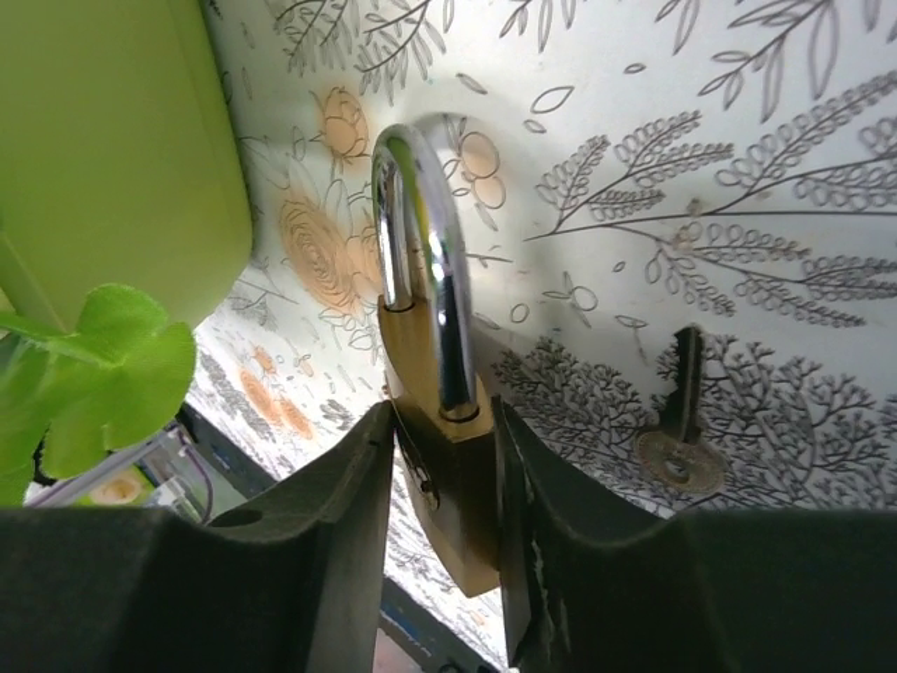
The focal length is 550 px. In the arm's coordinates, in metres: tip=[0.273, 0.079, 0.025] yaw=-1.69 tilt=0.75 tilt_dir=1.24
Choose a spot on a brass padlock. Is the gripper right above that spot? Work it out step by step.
Brass padlock: pixel (446, 484)
Going straight down, the gripper lands at: (479, 383)
Offset right in the image ~ 0.021 m (measured in the arm's xy plane; from this camera angle, the point appears left of the landing spot)
Offset up in the image ~ 0.012 m (measured in the arm's xy plane; from this camera angle, the point appears below the landing spot)
Image right, in the arm's axes = (cos(yaw), sin(yaw)) = (cos(-1.69), sin(-1.69)) = (-0.119, -0.993)
Image up, in the arm's axes = (-sin(yaw), cos(yaw)) = (0.993, -0.119)
Move = offset right * image right + offset up * image up = 0.021 * (-0.119, -0.993) + 0.012 * (0.993, -0.119) = (0.009, -0.022) m
Goal = tip + move = (0.273, 0.079) + (0.009, -0.022) = (0.282, 0.057) m
Length of the move = sqrt(0.009**2 + (-0.022)**2) = 0.024 m
Lined up (within 0.02 m)? 0.024 >= 0.02, so no
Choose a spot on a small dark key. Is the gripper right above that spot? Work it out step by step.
Small dark key: pixel (677, 428)
Going straight down, the gripper lands at: (479, 383)
Offset right in the image ~ 0.054 m
Offset up in the image ~ 0.024 m (measured in the arm's xy plane; from this camera angle, the point appears below the landing spot)
Image right, in the arm's axes = (cos(yaw), sin(yaw)) = (cos(-1.69), sin(-1.69)) = (-0.119, -0.993)
Image up, in the arm's axes = (-sin(yaw), cos(yaw)) = (0.993, -0.119)
Move = offset right * image right + offset up * image up = 0.054 * (-0.119, -0.993) + 0.024 * (0.993, -0.119) = (0.017, -0.056) m
Goal = tip + move = (0.273, 0.079) + (0.017, -0.056) = (0.290, 0.023) m
Length of the move = sqrt(0.017**2 + (-0.056)**2) = 0.059 m
Lined up (within 0.02 m)? 0.059 >= 0.02, so no
